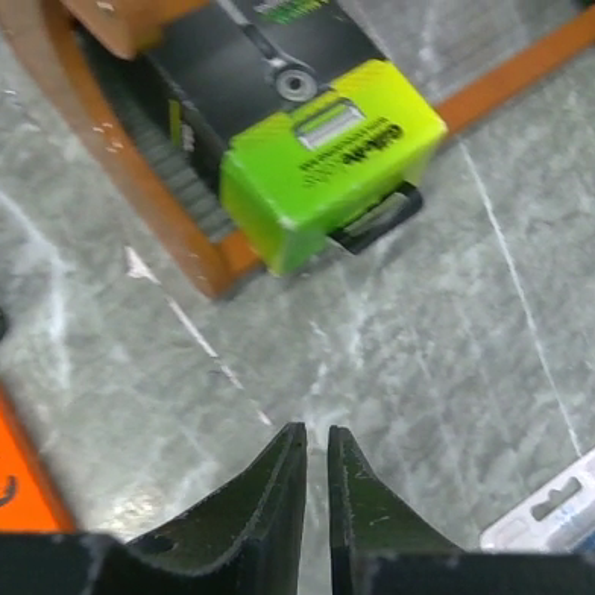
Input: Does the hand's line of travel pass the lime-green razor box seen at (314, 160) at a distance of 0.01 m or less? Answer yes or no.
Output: no
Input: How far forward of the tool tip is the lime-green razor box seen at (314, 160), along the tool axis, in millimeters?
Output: 159 mm
